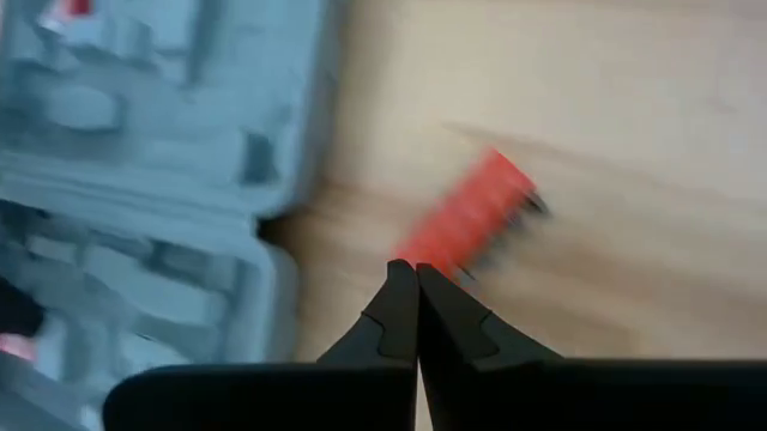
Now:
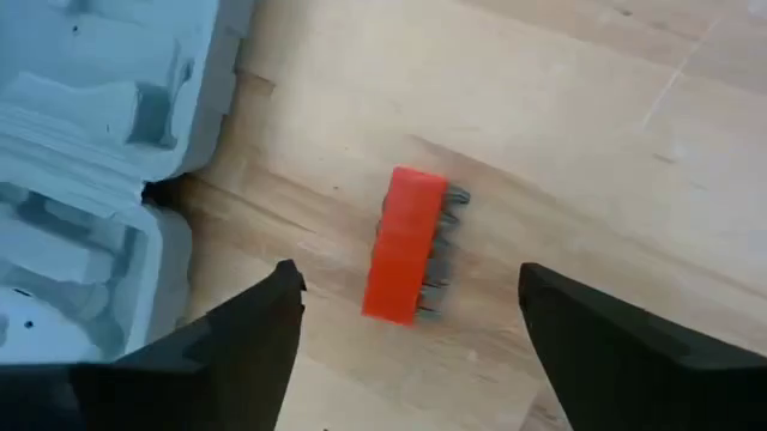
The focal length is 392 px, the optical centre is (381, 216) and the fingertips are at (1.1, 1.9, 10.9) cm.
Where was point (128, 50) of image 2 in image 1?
[231, 105]
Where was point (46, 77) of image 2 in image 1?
[164, 137]
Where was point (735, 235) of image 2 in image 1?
out of view
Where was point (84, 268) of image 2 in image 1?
[201, 308]
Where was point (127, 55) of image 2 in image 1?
[230, 109]
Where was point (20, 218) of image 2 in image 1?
[145, 268]
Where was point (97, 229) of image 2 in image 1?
[211, 272]
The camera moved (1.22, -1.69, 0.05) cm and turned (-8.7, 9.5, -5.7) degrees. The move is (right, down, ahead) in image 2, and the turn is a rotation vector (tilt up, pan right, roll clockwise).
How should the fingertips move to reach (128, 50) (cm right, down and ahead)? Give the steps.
Same point in image 1: (231, 105)
Lens distortion: small
Corrected for the turn = (231, 105) rotated by (8.7, -9.5, 5.7) degrees = (155, 4)
Disparity in y = 4 - 50 = -46 px
Pixels from centre = 4 - 216 = -212 px
Depth = (focal length * move down - pixels from centre * move ahead) / disparity = (392 * (-1.69) - (-212) * 0.05) / (-46) = (-662.48 - (-10.6)) / (-46) = -651.88 / (-46) = 14.2 cm
Right of the camera: about -9.3 cm
Down from the camera: about -6.1 cm
From the fingertips = (right, down, depth) - fingertips = (-9.3, -6.1, 14.2) - (1.1, 1.9, 10.9) = (-10.4, -8.0, 3.3) cm
Between the fingers? no
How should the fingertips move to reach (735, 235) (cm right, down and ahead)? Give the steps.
Same point in image 1: out of view, so can't triangulate
Depth by eye: about 10.9 cm
Right of the camera: about 10.0 cm
Down from the camera: about 0.5 cm
From the fingertips = (right, down, depth) - fingertips = (10.0, 0.5, 10.9) - (1.1, 1.9, 10.9) = (8.9, -1.4, 0.0) cm
Between the fingers? no
